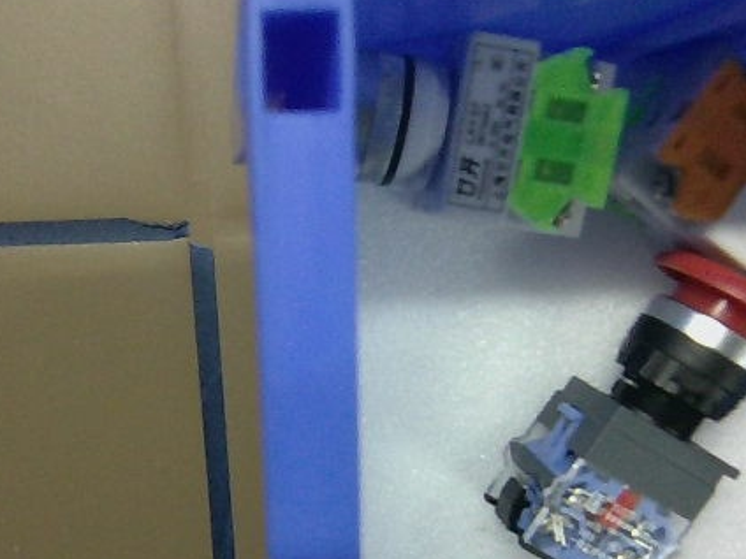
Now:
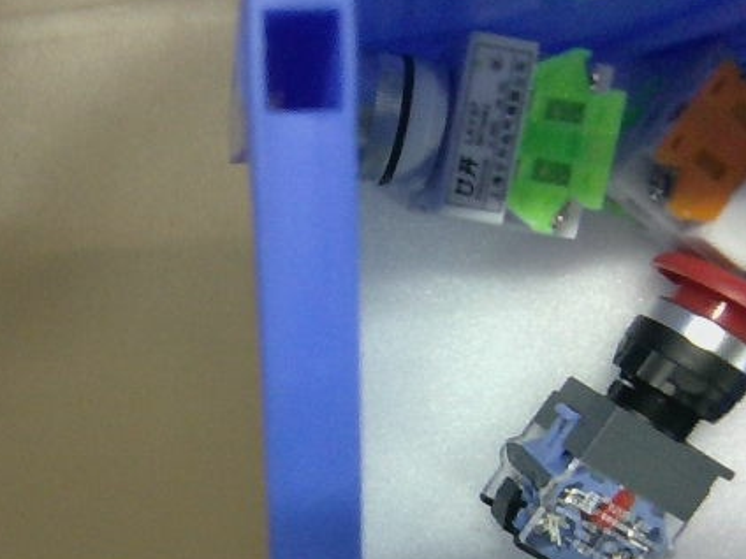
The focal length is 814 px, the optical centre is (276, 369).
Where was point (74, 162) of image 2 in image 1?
out of view
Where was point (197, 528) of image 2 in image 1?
[16, 119]
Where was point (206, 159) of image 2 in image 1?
out of view
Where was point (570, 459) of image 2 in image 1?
moved
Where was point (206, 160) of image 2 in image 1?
out of view
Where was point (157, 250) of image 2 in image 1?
out of view
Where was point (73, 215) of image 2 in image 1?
out of view
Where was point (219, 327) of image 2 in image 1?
out of view
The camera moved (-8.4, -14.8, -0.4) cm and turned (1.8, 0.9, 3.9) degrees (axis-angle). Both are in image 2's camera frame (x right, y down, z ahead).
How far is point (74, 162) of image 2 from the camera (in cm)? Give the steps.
In image 1: out of view, so can't triangulate
Depth by eye ≈ 30.5 cm
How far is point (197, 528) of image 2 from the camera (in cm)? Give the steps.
In image 1: (16, 119)
Lens distortion: small
Without the rotation = (16, 119) rotated by (-1.8, -0.9, -3.9) degrees = (-11, 164)
Shift in y = 164 − 528 = -364 px
Pixels from centre = 164 − 369 = -205 px
Depth = (focal length × move down − pixels from centre × move ahead) ÷ shift = (814 × (-14.8) − (-205) × (-0.4)) ÷ (-364) = (-12047.2 − 82) ÷ (-364) = -12129.2 ÷ (-364) = 33.3 cm
